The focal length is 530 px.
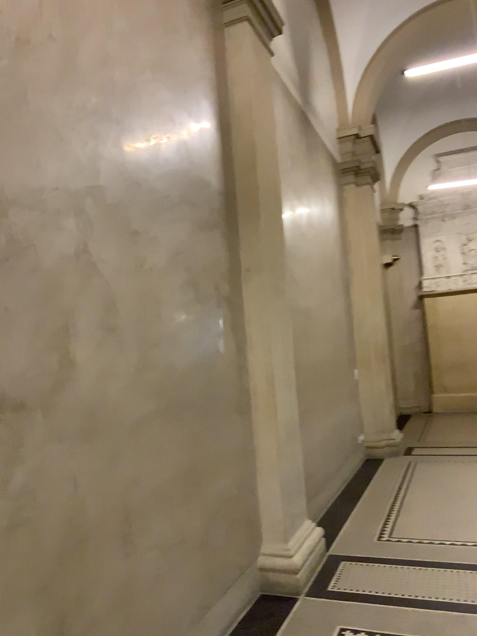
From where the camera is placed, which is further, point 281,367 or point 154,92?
point 281,367

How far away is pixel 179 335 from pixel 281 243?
1509 mm

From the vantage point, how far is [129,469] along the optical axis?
2285 mm

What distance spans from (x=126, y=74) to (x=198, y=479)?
6.87 feet

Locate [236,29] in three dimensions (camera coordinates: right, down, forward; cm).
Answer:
(-2, -205, 380)

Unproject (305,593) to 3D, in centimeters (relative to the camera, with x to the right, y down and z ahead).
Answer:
(41, 173, 331)

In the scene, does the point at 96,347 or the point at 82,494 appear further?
the point at 96,347

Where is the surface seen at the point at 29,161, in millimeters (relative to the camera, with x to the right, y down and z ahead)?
(-751, -554, 1901)

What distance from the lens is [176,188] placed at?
9.64ft

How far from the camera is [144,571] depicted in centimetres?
232

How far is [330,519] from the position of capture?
4.64 metres

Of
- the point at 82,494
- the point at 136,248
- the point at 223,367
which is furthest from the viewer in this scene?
the point at 223,367

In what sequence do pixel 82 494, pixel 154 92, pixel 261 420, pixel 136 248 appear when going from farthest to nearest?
pixel 261 420
pixel 154 92
pixel 136 248
pixel 82 494

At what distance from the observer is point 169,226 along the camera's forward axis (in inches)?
111

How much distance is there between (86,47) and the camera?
7.50 ft

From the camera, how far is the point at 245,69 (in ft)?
12.5

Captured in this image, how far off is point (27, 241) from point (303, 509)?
2.82 metres

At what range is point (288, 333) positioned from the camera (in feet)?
12.8

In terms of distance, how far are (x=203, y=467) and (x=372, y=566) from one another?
160 centimetres

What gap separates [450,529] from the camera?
4234 mm

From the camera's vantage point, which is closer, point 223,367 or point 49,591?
point 49,591

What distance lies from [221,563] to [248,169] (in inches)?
101

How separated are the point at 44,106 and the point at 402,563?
3539mm
